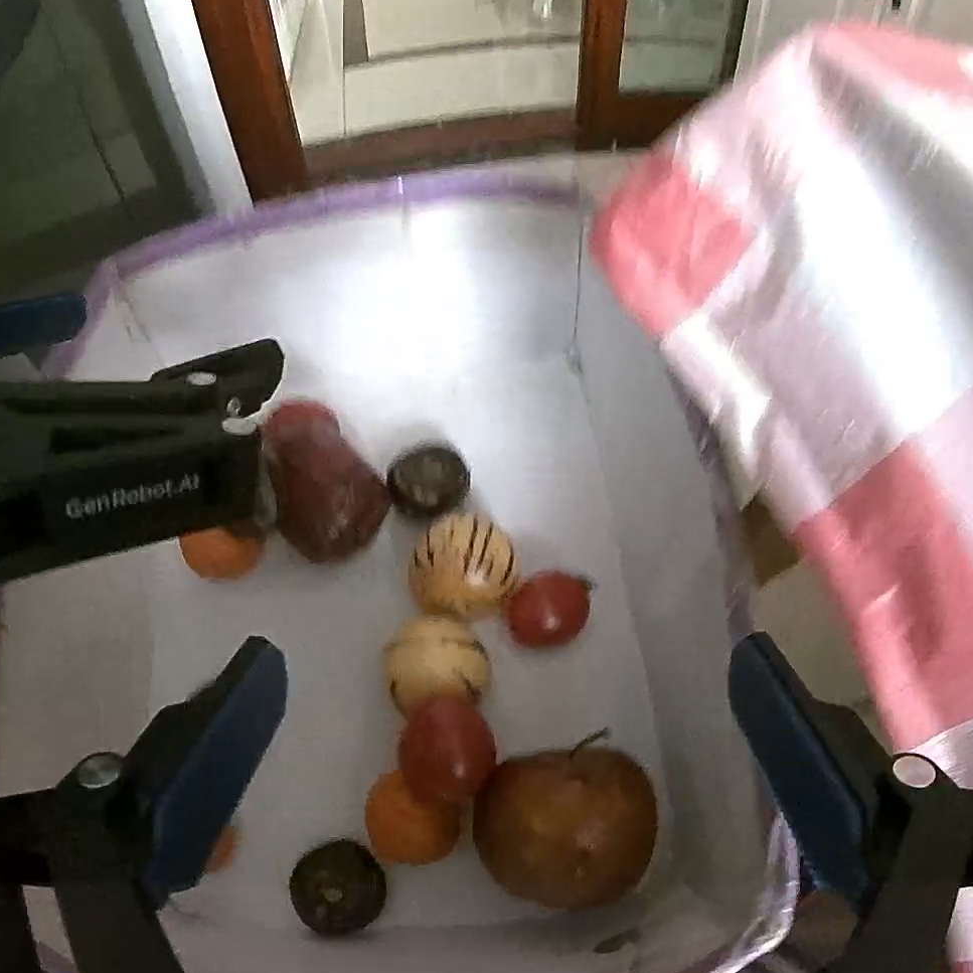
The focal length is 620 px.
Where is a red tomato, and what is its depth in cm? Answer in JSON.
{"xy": [547, 609], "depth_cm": 25.4}
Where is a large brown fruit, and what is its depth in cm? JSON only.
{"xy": [564, 826], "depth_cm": 18.4}
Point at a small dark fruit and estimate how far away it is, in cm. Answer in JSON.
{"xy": [335, 885], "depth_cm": 19.6}
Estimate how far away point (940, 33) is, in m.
0.522
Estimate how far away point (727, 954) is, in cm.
11.5
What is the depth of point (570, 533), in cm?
29.7
